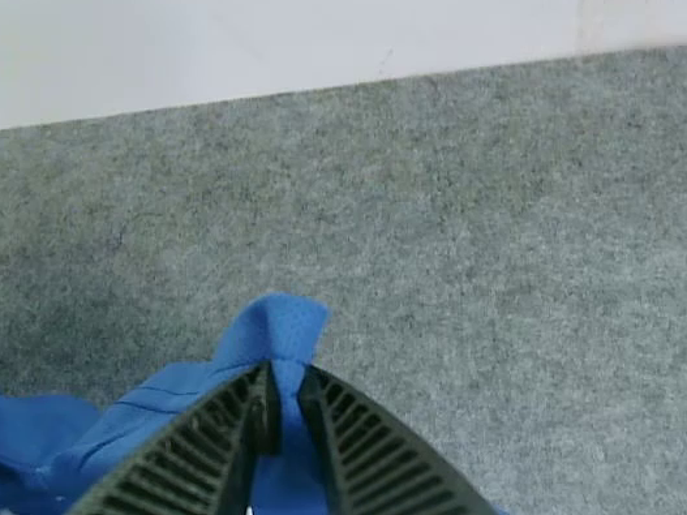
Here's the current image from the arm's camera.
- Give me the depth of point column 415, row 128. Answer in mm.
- 378 mm
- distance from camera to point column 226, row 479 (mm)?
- 95 mm
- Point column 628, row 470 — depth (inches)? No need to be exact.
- 11 in
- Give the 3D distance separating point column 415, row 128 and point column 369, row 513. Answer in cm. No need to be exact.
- 32 cm
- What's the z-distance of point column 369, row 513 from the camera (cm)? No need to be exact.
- 9 cm
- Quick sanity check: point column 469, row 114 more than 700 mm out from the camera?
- no
